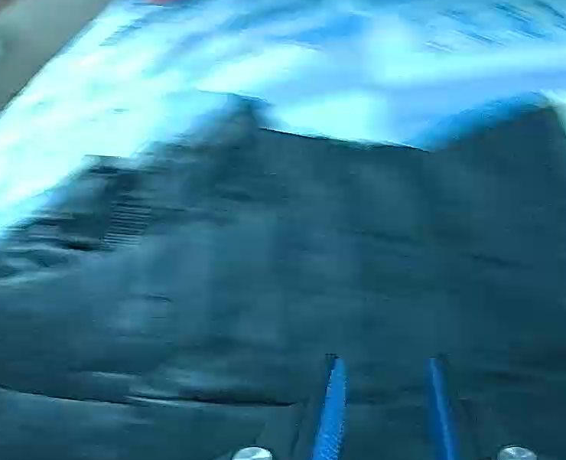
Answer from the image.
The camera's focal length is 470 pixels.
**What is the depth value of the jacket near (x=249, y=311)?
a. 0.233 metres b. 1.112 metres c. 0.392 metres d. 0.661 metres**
a

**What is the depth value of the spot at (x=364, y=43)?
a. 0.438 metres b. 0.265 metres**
a

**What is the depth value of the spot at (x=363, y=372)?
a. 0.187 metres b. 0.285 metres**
a

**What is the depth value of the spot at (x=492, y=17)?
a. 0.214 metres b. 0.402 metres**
b

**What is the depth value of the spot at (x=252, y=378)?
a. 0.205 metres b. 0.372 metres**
a

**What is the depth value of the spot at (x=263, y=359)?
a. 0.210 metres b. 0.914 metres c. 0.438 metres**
a

